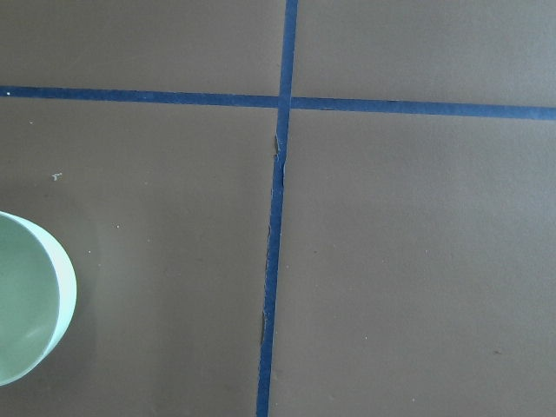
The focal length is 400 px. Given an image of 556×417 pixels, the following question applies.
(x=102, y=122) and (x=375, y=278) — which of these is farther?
(x=102, y=122)

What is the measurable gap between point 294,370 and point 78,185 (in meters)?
0.249

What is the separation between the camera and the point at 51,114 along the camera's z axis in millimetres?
362

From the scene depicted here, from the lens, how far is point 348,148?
0.337 m

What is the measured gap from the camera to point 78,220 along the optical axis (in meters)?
0.359

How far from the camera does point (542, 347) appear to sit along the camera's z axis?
1.052 feet

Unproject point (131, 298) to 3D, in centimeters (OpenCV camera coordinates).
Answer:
(-12.9, 8.0, 35.2)

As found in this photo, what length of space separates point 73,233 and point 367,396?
29.1 centimetres

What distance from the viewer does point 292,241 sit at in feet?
1.115

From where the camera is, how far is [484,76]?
32.8 centimetres

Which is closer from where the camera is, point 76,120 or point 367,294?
point 367,294

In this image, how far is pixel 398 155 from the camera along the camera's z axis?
33.3cm

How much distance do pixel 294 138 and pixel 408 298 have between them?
16.3cm

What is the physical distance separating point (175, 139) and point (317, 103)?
126 mm

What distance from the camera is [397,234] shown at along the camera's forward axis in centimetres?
33.2

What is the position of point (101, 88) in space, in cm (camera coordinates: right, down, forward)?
(-15.9, -10.6, 35.8)

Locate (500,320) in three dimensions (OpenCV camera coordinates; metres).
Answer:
(0.179, 0.091, 0.324)

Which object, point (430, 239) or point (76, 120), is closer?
point (430, 239)

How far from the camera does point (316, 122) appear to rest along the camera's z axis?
0.340 m

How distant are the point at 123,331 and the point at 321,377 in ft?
0.577

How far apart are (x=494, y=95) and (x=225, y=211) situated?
0.794 ft
